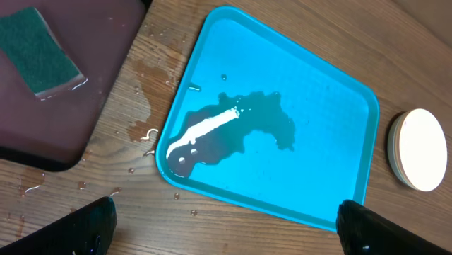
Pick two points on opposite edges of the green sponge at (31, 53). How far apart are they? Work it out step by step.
Real span ~ 5.0 cm
Opposite edges: (15, 65), (53, 39)
Span in pixels = sqrt((53 - 15)**2 + (65 - 39)**2) = 46 px
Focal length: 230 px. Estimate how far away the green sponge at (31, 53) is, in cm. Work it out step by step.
Depth = focal length * real span / span in pixels = 230 * 5.0 / 46 = 25.0 cm
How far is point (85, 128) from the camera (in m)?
0.299
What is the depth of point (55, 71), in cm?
26.9
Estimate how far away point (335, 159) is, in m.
0.453
